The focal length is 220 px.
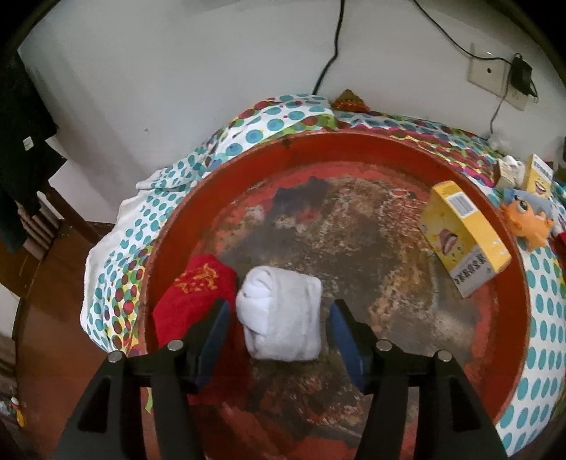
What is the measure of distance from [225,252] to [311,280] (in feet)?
0.296

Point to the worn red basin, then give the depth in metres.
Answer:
(389, 145), 0.200 metres

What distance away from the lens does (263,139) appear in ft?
0.894

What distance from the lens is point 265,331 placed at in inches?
4.36

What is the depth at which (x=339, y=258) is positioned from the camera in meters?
0.172

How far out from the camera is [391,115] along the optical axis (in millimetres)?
306

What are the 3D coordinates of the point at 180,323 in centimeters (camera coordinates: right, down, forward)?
(-5.7, 4.5, 11.0)

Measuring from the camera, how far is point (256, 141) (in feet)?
0.896

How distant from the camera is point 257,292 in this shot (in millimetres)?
118

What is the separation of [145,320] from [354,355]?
132 mm

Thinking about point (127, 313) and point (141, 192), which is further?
point (141, 192)

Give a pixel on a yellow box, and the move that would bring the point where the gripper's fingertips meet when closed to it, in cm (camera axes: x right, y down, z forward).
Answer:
(464, 235), offset (13.7, -4.1, -1.3)

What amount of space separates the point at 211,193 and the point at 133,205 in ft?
1.385

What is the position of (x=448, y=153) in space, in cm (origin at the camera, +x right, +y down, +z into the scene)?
(26.0, -14.0, 23.5)

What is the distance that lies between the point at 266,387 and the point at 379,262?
12.9 cm

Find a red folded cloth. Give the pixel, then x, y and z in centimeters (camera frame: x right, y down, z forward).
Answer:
(197,300), at (-5.0, 3.4, 12.3)

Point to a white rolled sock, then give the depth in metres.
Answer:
(280, 313), 0.111 metres

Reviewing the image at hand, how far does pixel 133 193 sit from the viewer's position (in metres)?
0.716

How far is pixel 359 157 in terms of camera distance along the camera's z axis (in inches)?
8.83

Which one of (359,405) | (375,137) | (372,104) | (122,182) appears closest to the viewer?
(359,405)
